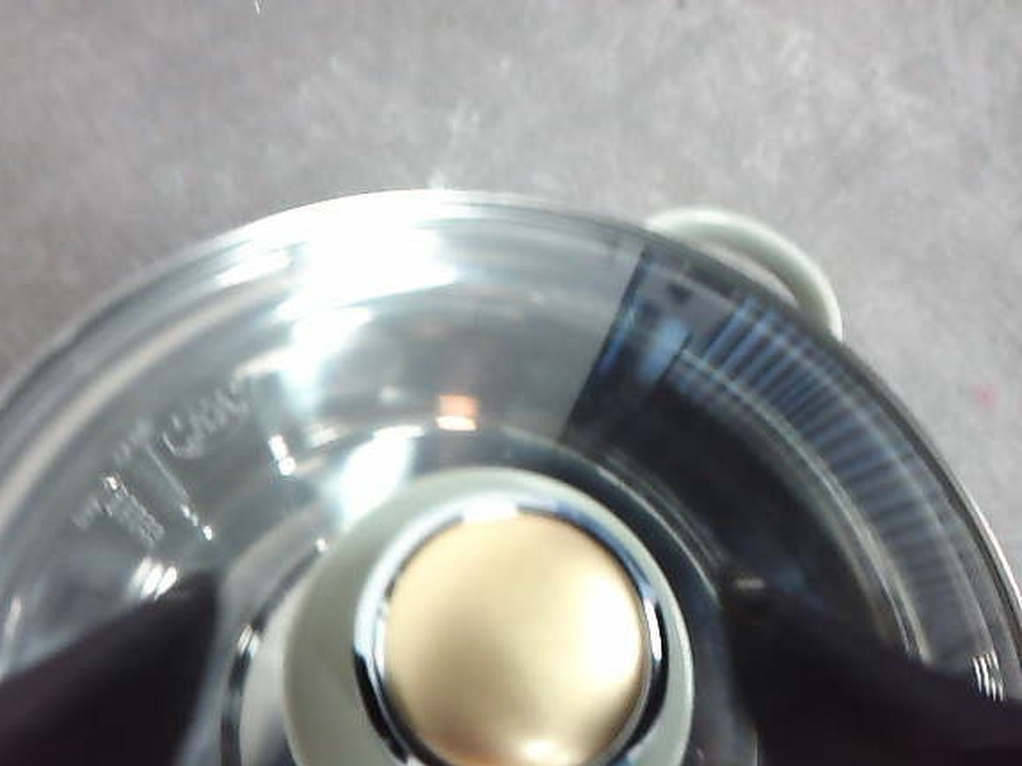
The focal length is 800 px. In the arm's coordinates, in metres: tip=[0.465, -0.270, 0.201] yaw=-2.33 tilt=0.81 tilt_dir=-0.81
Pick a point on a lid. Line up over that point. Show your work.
Lid: at (262, 413)
Spot straight below the gripper: (465, 590)
Gap right in the image: about -0.052 m
Gap up in the image: about 0.066 m
Image right, in the arm's axes = (cos(yaw), sin(yaw)) = (cos(-2.33), sin(-2.33)) = (-0.688, -0.725)
Image up, in the arm's axes = (-sin(yaw), cos(yaw)) = (0.725, -0.688)
Move = gap right * image right + gap up * image up = -0.052 * (-0.688, -0.725) + 0.066 * (0.725, -0.688) = (0.084, -0.008) m
Goal = tip + move = (0.465, -0.270) + (0.084, -0.008) = (0.549, -0.278) m
Distance to move = sqrt(0.084^2 + (-0.008)^2) = 0.084 m
Lined up to begin with (within 0.02 m)? 0.084 >= 0.02, so no
